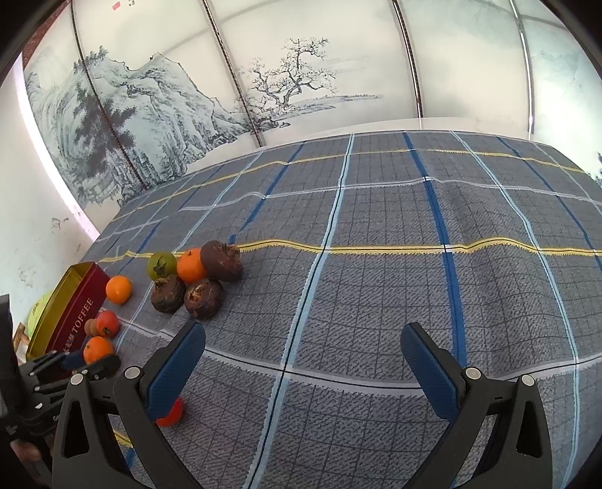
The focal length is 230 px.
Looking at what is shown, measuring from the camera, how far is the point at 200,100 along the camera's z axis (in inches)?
21.38

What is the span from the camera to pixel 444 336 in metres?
0.115

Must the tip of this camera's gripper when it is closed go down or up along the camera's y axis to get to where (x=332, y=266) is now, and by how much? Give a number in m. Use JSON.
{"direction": "up", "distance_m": 0.026}

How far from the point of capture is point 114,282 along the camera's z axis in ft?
0.724

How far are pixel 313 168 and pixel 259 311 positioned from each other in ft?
0.807

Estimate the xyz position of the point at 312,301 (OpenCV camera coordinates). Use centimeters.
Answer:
(0.7, 3.4, 16.5)

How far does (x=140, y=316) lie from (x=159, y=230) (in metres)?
0.184

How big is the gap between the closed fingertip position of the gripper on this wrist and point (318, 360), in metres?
0.030

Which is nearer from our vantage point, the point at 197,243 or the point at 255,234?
the point at 255,234

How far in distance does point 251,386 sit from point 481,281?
0.174 meters

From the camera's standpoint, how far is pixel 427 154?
0.930ft

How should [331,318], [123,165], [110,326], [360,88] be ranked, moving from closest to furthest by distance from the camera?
[331,318] < [110,326] < [360,88] < [123,165]

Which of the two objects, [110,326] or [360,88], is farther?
[360,88]

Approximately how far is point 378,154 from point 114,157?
91.8cm

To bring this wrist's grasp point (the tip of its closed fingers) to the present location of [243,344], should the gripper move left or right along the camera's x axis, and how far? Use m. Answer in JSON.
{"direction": "left", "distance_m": 0.043}

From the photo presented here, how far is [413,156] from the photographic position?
0.286 meters

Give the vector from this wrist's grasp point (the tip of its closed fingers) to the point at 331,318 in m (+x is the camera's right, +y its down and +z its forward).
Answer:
(0.019, 0.006, 0.021)

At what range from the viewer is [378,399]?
0.103 metres

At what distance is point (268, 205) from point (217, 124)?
51.6 centimetres

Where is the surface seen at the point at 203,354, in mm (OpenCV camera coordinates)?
(-76, 77, 154)

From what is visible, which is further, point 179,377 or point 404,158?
point 404,158

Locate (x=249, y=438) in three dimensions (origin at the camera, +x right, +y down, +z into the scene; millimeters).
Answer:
(-31, 109, 102)

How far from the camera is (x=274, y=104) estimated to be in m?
0.565

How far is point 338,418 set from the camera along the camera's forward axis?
0.101m

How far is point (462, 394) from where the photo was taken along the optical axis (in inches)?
1.98

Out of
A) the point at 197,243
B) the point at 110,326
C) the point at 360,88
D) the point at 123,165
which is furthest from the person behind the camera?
the point at 123,165

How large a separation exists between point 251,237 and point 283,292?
88 millimetres
